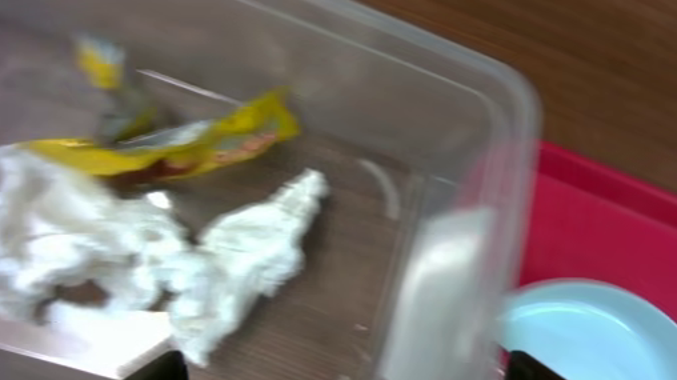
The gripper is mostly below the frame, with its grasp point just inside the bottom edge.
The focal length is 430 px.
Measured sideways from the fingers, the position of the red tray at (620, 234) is 17 centimeters to the right.
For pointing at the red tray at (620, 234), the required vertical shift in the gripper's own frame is down.
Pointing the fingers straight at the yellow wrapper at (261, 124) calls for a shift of 4 centimeters to the left and 2 centimeters up.
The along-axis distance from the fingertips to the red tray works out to 17 centimeters.
